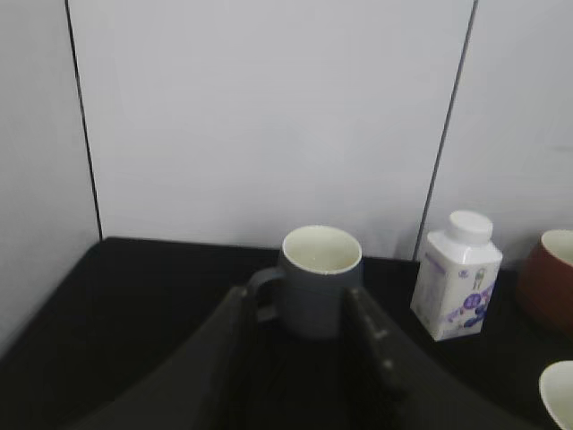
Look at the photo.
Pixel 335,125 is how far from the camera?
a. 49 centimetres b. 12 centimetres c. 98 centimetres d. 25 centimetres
a

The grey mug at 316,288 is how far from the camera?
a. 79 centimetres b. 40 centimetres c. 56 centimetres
b

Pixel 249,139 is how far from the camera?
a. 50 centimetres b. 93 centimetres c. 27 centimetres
a

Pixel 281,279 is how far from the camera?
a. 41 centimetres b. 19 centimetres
a

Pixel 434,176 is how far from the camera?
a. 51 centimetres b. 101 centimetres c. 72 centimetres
a

